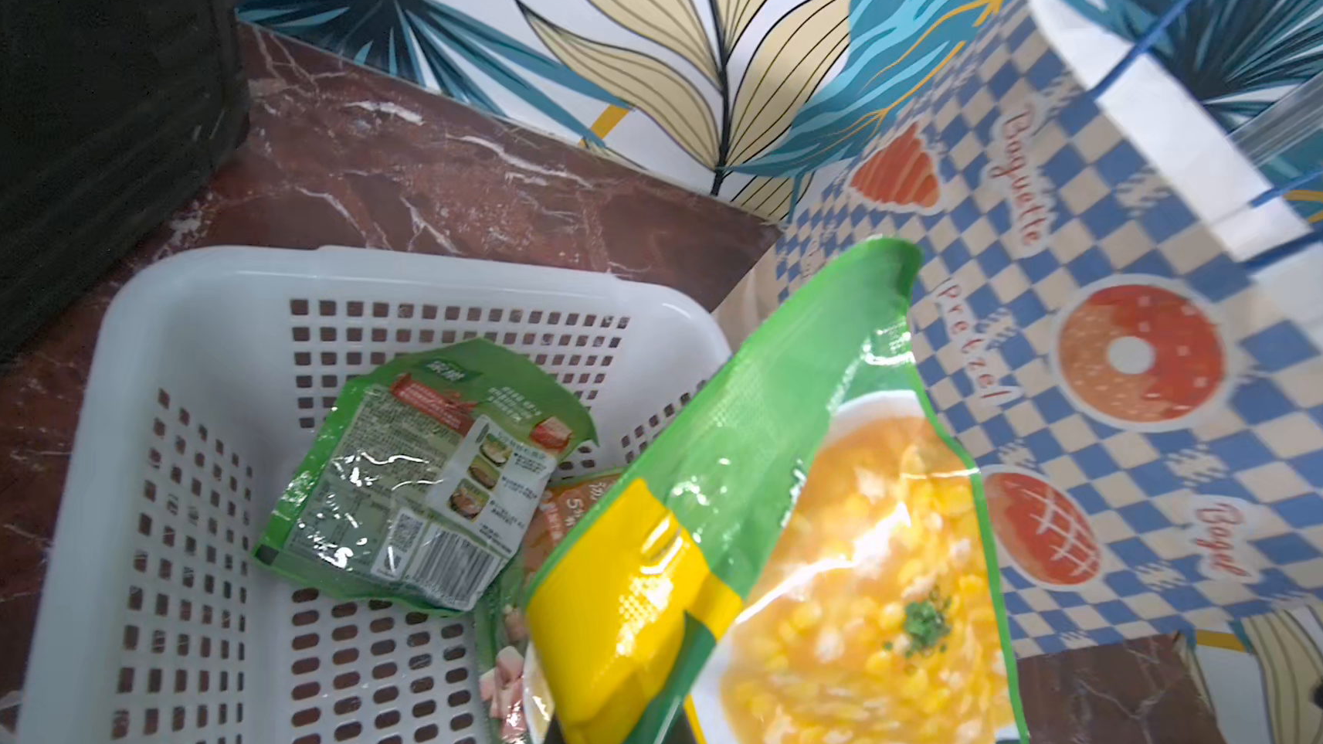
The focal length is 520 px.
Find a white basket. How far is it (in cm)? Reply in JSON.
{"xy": [242, 715], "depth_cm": 20.4}
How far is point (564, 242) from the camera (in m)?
0.433
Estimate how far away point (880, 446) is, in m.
0.102
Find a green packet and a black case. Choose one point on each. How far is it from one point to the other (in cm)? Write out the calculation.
Green packet: at (402, 513), depth ≈ 25.0 cm
Black case: at (62, 78), depth ≈ 20.0 cm
Offset in the image plane ≈ 20.2 cm
Depth offset = 25.0 − 20.0 = 5.0 cm
Straight-line distance = √(offset in the image plane² + depth offset²) = √(20.2² + 5.0²) = 20.8 cm
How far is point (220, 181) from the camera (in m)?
0.326
